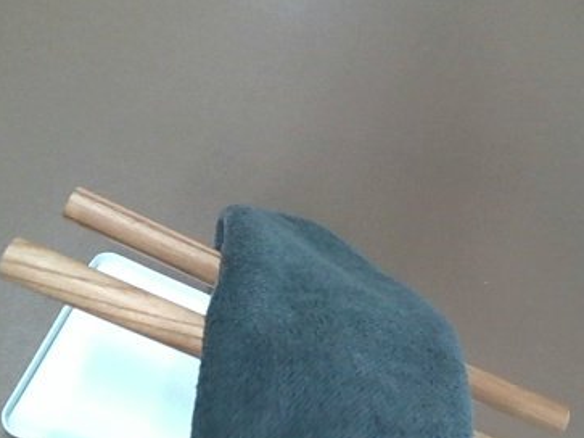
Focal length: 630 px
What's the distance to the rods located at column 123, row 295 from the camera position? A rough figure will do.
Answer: About 22 cm
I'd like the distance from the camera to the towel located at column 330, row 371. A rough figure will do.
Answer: About 19 cm
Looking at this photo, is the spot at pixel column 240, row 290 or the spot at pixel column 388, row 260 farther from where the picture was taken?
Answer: The spot at pixel column 388, row 260
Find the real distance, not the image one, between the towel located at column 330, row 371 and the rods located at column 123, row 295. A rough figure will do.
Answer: About 8 cm
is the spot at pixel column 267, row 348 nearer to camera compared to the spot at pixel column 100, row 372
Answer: Yep
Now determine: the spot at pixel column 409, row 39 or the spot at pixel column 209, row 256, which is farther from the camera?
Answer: The spot at pixel column 409, row 39
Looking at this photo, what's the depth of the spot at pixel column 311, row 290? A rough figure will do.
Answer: About 22 cm
